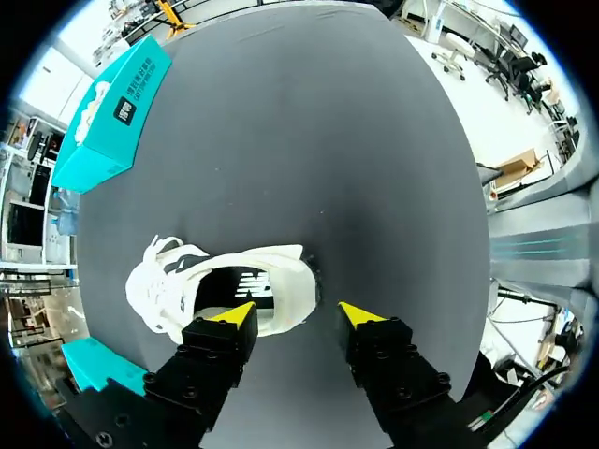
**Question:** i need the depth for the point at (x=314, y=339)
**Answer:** 0.231 m.

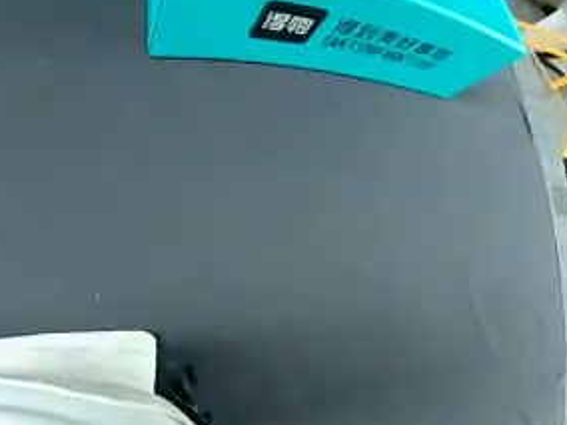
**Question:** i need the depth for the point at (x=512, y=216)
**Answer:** 0.517 m.

